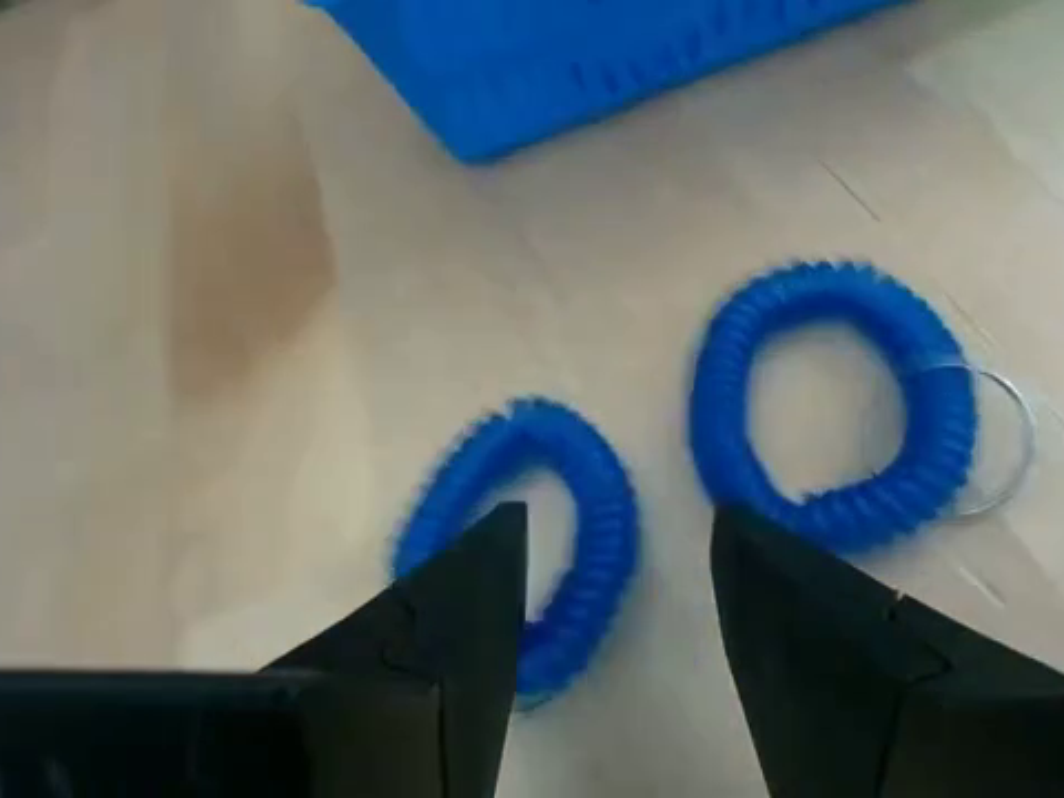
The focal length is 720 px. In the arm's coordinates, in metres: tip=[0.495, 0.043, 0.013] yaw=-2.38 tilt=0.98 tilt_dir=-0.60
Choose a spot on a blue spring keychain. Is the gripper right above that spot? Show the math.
Blue spring keychain: pixel (606, 539)
Where the gripper would land: (636, 552)
Error right in the image ≈ -0.004 m
Error up in the image ≈ 0.003 m
Image right, in the arm's axes = (cos(yaw), sin(yaw)) = (cos(-2.38), sin(-2.38)) = (-0.724, -0.690)
Image up, in the arm's axes = (-sin(yaw), cos(yaw)) = (0.690, -0.724)
Move = error right × image right + error up × image up = -0.004 × (-0.724, -0.690) + 0.003 × (0.690, -0.724) = (0.005, 0.001) m
New position = tip + move = (0.495, 0.043) + (0.005, 0.001) = (0.500, 0.044) m
Distance to move = √(0.005² + 0.001²) = 0.005 m
Lined up (within 0.02 m)? 0.005 < 0.02, so yes
